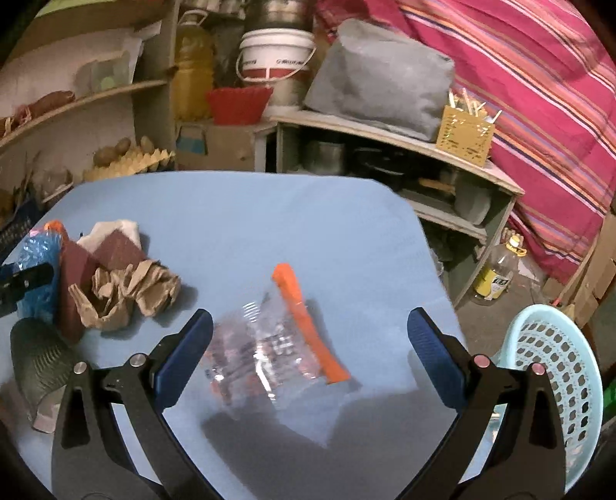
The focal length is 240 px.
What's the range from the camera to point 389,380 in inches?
5.7 inches

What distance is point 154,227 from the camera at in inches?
10.4 inches

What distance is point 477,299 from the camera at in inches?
33.2 inches

